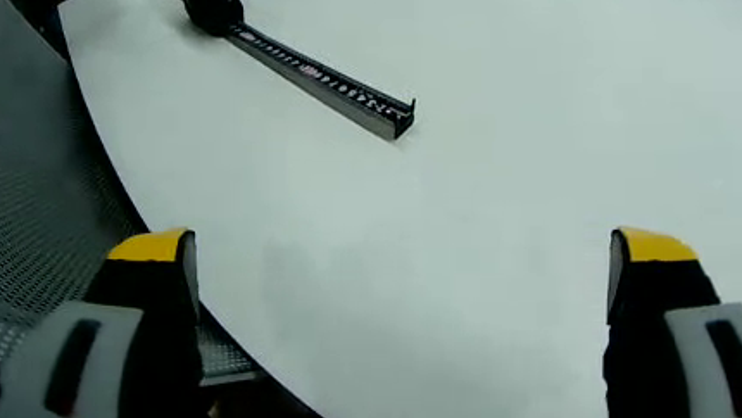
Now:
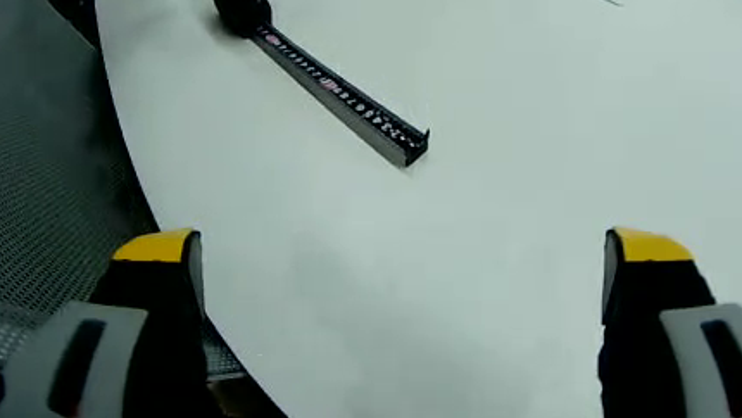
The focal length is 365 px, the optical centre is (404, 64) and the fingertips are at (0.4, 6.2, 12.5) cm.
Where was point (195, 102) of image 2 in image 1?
[174, 101]
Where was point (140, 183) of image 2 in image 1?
[122, 183]
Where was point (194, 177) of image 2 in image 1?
[178, 171]
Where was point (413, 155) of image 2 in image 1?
[402, 126]
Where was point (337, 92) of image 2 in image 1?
[318, 77]
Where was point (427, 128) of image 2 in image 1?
[412, 99]
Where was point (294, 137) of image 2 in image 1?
[276, 126]
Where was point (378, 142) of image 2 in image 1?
[364, 118]
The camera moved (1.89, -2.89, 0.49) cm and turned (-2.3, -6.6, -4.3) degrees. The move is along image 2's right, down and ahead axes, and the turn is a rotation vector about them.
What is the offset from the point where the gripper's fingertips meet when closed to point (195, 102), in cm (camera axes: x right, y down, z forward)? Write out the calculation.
Same point in image 1: (174, 101)
Lens distortion: too large to triangulate
Depth by eye ~ 30.3 cm
Right of the camera ~ -19.7 cm
Down from the camera ~ 3.6 cm
From the fingertips = (right, down, depth) - fingertips = (-19.7, 3.6, 30.3) - (0.4, 6.2, 12.5) = (-20.1, -2.6, 17.8) cm
Between the fingers? no
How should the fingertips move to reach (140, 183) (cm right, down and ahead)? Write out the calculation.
Same point in image 1: (122, 183)
Lens distortion: too large to triangulate
Depth by eye ~ 23.0 cm
Right of the camera ~ -21.6 cm
Down from the camera ~ 9.8 cm
From the fingertips = (right, down, depth) - fingertips = (-21.6, 9.8, 23.0) - (0.4, 6.2, 12.5) = (-22.0, 3.6, 10.5) cm
Between the fingers? no
